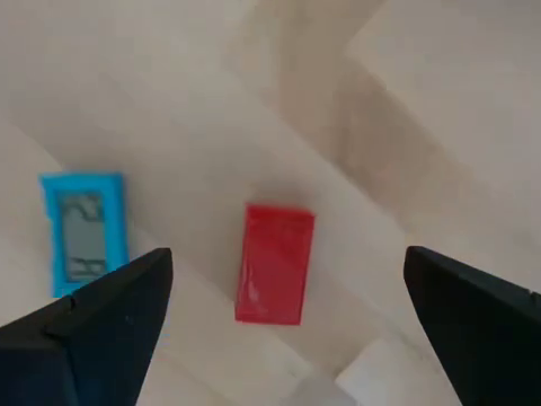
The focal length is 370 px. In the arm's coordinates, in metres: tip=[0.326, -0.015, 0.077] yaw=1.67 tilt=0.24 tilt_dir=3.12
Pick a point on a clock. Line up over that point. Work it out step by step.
Clock: pixel (83, 195)
Spot straight below the gripper: (275, 218)
Error right in the image ≈ -0.095 m
Error up in the image ≈ 0.012 m
Image right, in the arm's axes = (cos(yaw), sin(yaw)) = (cos(1.67), sin(1.67)) = (-0.099, 0.995)
Image up, in the arm's axes = (-sin(yaw), cos(yaw)) = (-0.995, -0.099)
Move = error right · image right + error up · image up = -0.095 · (-0.099, 0.995) + 0.012 · (-0.995, -0.099) = (-0.003, -0.096) m
New position = tip + move = (0.326, -0.015) + (-0.003, -0.096) = (0.323, -0.111) m
Length of the move = √((-0.003)² + (-0.096)²) = 0.096 m
Lined up already (within 0.02 m)? 0.096 ≥ 0.02, so no
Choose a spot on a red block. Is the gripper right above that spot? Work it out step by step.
Red block: pixel (278, 227)
Spot straight below the gripper: (275, 218)
Error right in the image ≈ 0.002 m
Error up in the image ≈ -0.004 m
Image right, in the arm's axes = (cos(yaw), sin(yaw)) = (cos(1.67), sin(1.67)) = (-0.099, 0.995)
Image up, in the arm's axes = (-sin(yaw), cos(yaw)) = (-0.995, -0.099)
Move = error right · image right + error up · image up = 0.002 · (-0.099, 0.995) + (-0.004) · (-0.995, -0.099) = (0.004, 0.002) m
New position = tip + move = (0.326, -0.015) + (0.004, 0.002) = (0.330, -0.013) m
Length of the move = √(0.004² + 0.002²) = 0.004 m
Lined up (within 0.02 m)? 0.004 < 0.02, so yes
